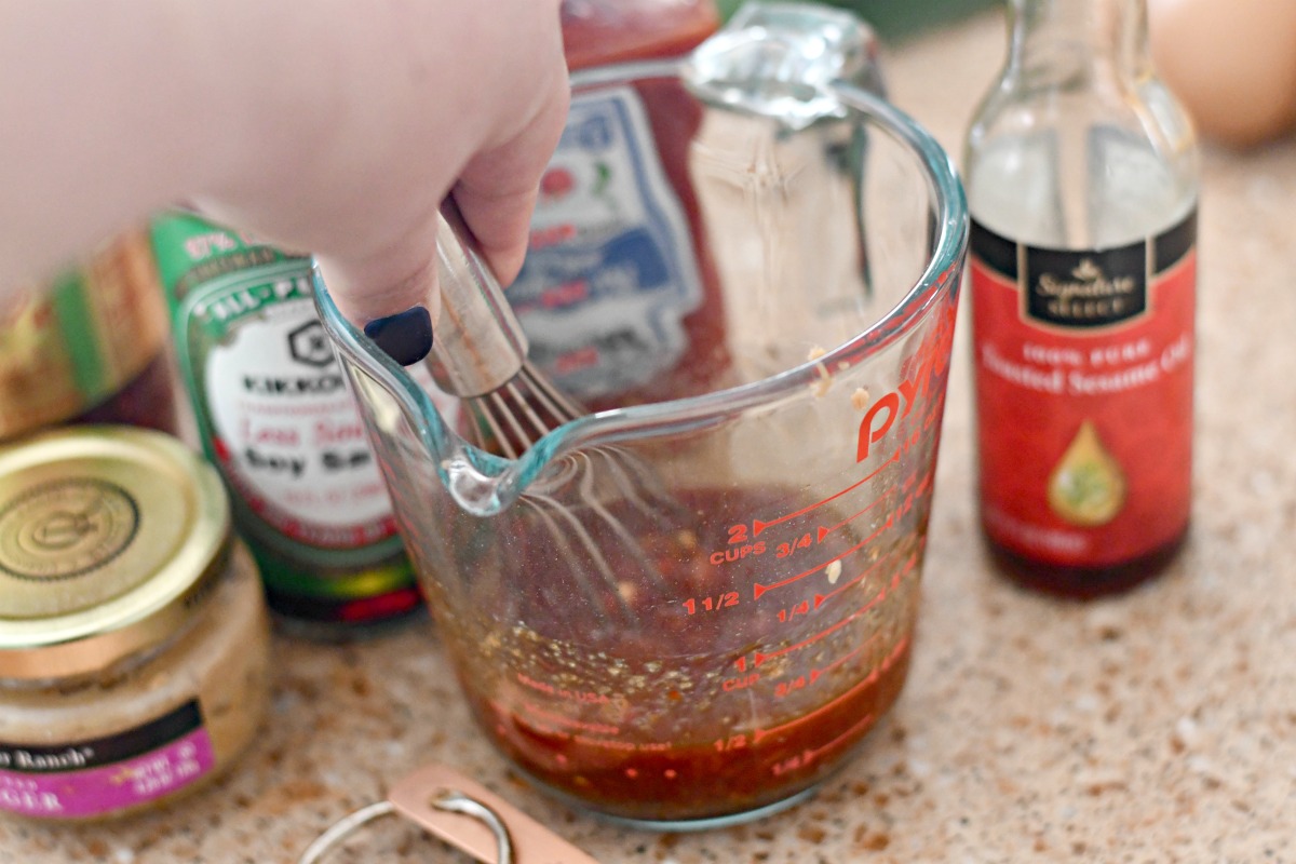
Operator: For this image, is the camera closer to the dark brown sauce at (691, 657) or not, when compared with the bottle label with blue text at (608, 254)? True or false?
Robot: true
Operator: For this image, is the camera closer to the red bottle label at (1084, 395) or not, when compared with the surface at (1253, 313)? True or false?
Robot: true
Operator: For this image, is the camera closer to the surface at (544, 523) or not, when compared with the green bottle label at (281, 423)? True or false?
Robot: true
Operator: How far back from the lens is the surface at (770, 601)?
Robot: 45.1 cm
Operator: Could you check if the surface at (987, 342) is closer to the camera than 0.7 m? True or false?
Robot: true
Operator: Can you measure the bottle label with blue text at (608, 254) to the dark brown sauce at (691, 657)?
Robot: 14.7 cm
